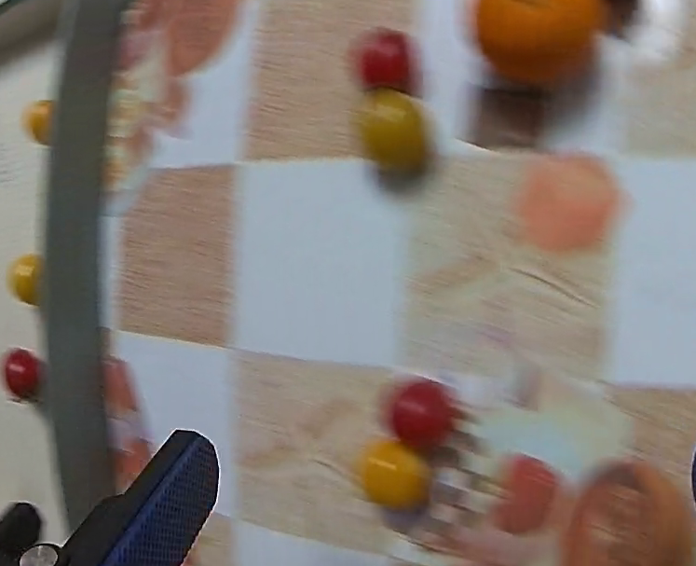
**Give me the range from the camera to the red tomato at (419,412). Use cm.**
15.6 cm

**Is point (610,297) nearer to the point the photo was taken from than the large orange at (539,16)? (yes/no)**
no

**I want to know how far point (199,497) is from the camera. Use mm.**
104 mm

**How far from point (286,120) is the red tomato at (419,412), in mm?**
109 mm

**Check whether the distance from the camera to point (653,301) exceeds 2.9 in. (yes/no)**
yes

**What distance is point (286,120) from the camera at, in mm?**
196 mm

